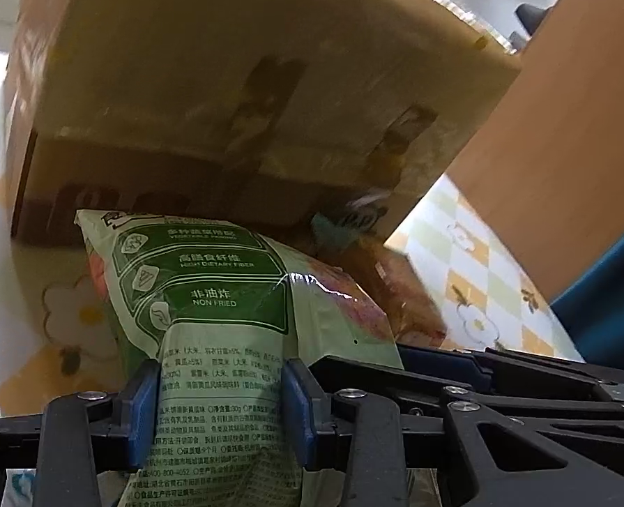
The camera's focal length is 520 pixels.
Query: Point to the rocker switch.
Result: Not in this picture.
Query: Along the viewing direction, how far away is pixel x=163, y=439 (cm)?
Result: 12.3 cm.
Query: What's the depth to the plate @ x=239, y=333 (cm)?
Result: Plate not found.
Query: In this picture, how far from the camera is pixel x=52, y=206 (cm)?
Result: 25.6 cm.
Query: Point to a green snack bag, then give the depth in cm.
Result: x=202, y=280, 15.6 cm
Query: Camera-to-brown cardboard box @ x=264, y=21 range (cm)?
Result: 22.4 cm.
